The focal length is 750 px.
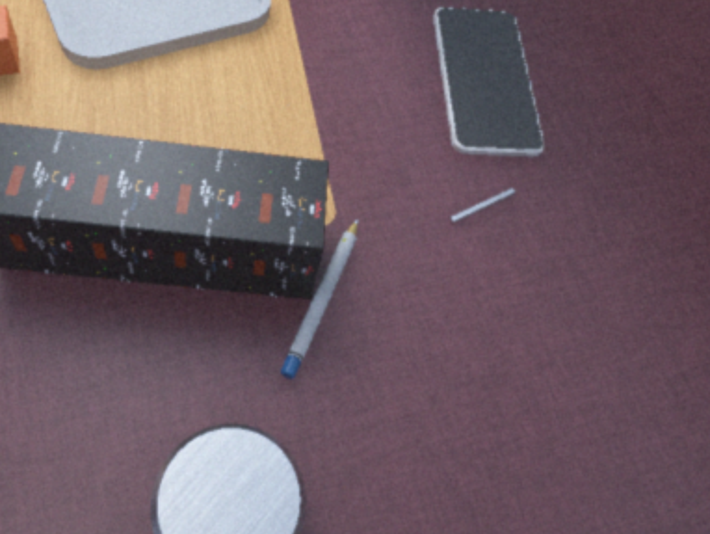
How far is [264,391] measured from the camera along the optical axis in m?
0.484

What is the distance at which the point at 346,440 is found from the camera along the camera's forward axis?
479mm

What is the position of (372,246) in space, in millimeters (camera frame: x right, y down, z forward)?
(13, -15, 543)

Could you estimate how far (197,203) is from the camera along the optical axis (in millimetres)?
449

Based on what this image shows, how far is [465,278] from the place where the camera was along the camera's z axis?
54.4cm

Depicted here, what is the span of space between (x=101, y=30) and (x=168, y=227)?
0.246m

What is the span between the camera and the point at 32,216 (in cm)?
42.8

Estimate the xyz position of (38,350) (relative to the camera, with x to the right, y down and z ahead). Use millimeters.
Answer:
(-200, 53, 472)

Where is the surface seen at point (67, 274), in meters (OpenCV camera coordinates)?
(-0.191, 0.005, 0.494)

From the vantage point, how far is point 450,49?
24.89 inches

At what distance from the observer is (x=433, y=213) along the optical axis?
0.565 meters

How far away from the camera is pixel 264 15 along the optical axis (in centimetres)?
61.3

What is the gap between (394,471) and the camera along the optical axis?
0.476m
